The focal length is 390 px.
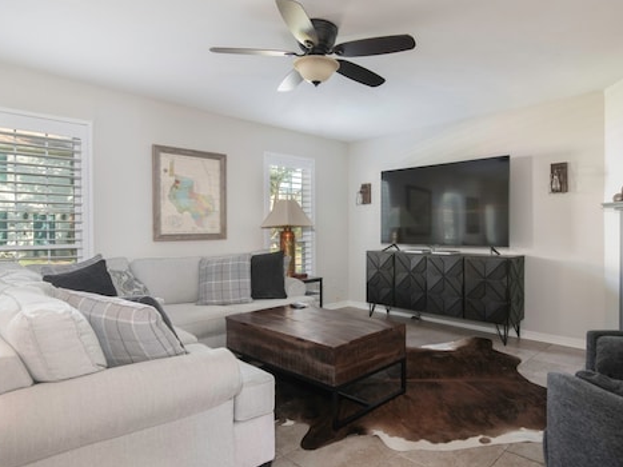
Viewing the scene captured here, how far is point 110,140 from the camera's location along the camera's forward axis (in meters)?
3.91

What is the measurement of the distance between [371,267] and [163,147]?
9.09 feet

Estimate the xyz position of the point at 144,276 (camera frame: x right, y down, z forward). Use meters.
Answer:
(-1.55, 0.41, 3.85)

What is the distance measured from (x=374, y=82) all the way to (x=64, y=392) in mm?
2464

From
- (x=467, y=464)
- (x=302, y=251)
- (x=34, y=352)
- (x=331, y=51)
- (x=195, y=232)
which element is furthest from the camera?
(x=302, y=251)

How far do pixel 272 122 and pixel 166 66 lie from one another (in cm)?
175

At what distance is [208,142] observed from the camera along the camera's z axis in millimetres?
4558

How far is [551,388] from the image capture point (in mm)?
1150

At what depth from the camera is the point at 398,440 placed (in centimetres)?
219

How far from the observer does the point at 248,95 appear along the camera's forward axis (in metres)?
3.89

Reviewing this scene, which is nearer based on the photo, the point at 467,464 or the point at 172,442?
the point at 172,442

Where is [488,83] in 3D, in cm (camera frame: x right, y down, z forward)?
(160, -135, 338)

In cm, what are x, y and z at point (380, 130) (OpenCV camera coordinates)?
(93, -137, 512)

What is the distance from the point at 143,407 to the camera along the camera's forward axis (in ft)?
4.93

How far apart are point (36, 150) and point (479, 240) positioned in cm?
430

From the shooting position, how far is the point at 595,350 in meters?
1.67

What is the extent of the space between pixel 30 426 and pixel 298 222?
11.0ft

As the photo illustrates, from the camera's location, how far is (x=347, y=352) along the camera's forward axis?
2.36 metres

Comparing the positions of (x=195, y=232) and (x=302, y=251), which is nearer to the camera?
(x=195, y=232)

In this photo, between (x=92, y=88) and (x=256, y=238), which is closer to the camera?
(x=92, y=88)

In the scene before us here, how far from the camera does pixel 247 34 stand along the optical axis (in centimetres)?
266

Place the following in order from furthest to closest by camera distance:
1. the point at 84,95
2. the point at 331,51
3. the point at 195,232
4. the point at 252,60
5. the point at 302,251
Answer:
1. the point at 302,251
2. the point at 195,232
3. the point at 84,95
4. the point at 252,60
5. the point at 331,51

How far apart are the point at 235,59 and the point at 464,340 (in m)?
3.39
